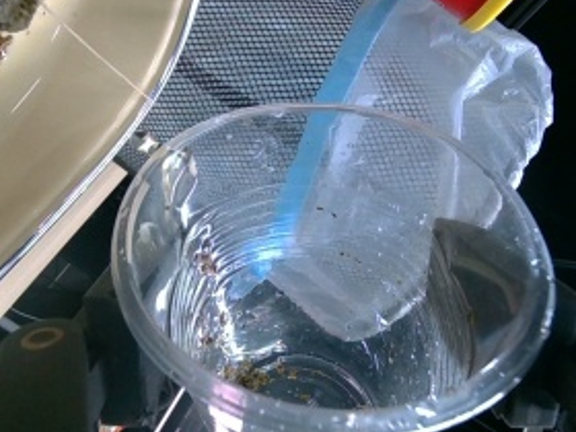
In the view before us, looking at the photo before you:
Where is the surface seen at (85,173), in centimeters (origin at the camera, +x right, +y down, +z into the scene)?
(-5.4, -1.1, 11.7)

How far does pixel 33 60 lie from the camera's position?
10.8cm

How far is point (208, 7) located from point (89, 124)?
0.489ft

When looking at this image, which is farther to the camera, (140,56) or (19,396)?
(140,56)

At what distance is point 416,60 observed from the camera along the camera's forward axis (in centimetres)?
22.9

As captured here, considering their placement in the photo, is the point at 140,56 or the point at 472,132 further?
the point at 472,132

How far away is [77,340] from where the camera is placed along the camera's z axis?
65mm

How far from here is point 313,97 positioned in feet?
0.766

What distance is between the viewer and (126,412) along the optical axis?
0.075m

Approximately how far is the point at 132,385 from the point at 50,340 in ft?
0.054

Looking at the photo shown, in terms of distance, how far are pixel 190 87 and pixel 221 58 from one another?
0.082ft

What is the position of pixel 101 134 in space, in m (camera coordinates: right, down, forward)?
(-0.051, -0.022, 0.120)

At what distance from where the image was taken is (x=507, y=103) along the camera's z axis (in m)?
0.225

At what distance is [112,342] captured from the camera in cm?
7.3

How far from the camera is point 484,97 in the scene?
0.746ft

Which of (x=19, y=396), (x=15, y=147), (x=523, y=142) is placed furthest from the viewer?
(x=523, y=142)

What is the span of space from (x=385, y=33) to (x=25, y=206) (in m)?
0.185

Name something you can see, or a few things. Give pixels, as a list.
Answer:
- cup [330, 282]
